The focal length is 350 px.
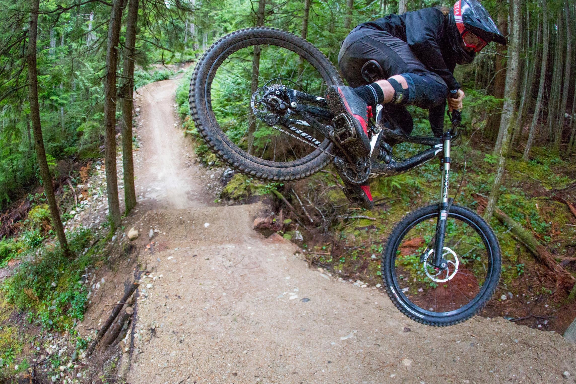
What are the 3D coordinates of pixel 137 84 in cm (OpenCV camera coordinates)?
(-861, -614, 1994)

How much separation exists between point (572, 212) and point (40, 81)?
1404 centimetres

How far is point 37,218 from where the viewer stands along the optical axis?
1196 centimetres

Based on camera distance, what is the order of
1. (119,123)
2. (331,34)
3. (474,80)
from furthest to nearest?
(119,123) > (474,80) > (331,34)

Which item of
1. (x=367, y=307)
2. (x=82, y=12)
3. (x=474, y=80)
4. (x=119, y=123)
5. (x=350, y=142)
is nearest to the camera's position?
(x=350, y=142)

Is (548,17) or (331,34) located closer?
(331,34)

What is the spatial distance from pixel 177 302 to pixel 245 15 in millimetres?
7255

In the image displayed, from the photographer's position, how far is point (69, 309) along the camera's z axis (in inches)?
319

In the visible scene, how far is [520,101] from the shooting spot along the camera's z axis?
36.0 ft

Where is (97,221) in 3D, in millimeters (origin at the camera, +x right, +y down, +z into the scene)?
(-5992, 935, 10946)

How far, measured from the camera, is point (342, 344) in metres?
4.88

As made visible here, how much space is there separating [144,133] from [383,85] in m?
15.2

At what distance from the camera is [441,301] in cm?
609

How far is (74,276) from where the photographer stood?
8.82 metres

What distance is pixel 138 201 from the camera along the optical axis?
10.9 meters

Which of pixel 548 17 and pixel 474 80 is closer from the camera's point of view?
pixel 548 17

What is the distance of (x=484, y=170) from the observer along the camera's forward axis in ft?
29.9

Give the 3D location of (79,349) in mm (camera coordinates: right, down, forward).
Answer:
(-4222, 3184, 7056)

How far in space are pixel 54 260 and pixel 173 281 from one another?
17.6ft

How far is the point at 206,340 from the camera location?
17.0ft

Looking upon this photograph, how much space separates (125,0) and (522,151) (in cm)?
1129

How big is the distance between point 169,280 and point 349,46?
528 centimetres

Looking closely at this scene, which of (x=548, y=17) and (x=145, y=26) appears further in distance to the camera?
(x=548, y=17)
